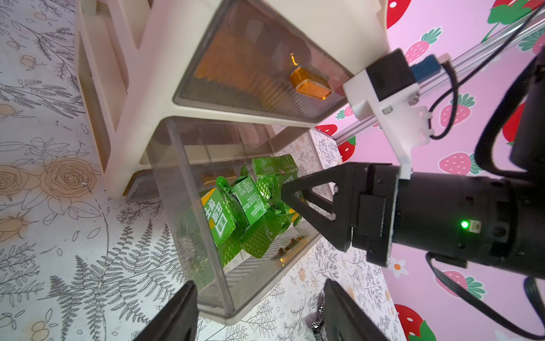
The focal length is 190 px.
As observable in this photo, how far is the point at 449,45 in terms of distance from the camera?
0.549 metres

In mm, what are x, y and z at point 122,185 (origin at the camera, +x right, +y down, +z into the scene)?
(-142, 13, 176)

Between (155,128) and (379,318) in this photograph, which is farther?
(379,318)

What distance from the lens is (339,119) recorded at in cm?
73.5

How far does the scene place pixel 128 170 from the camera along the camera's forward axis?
155 millimetres

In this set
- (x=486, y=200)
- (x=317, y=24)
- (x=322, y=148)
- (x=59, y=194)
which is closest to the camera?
(x=317, y=24)

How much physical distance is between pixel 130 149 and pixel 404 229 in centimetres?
20.3

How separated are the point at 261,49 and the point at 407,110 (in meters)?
0.112

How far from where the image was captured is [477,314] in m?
0.524

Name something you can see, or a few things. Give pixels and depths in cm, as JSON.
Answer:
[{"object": "shut top drawer", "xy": [248, 63], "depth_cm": 10.7}]

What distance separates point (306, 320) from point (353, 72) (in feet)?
1.150

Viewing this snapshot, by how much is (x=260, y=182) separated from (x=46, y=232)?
0.193m

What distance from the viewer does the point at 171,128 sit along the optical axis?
0.401 ft

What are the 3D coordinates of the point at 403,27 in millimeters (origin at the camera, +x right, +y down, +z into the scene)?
(301, -308, 472)

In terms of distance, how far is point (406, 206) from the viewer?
0.142m

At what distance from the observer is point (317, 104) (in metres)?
0.191

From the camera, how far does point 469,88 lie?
0.592m

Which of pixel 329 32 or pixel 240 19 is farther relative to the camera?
pixel 329 32
